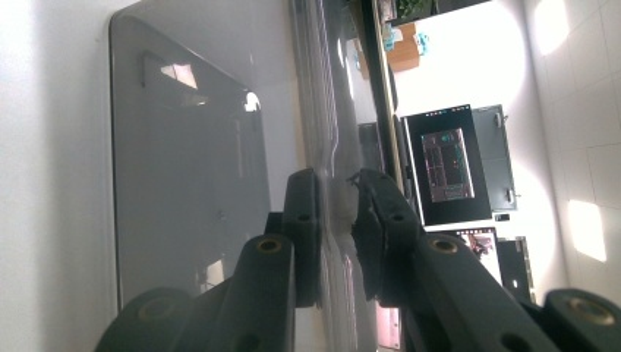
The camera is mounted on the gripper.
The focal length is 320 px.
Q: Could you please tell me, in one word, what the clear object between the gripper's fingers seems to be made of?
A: Plastic
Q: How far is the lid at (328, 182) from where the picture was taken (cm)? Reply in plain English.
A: Depth: 9.2 centimetres.
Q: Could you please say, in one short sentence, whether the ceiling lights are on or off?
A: The ceiling lights appear to be on.
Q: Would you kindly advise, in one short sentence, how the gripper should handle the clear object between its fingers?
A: Please grip its edge gently but firmly, so it neither slips nor cracks.
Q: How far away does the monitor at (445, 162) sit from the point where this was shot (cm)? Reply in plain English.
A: It's 167.5 centimetres away.
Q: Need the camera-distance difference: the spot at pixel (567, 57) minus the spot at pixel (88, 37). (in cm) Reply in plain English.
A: The spot at pixel (567, 57) is farther by 312.7 centimetres.
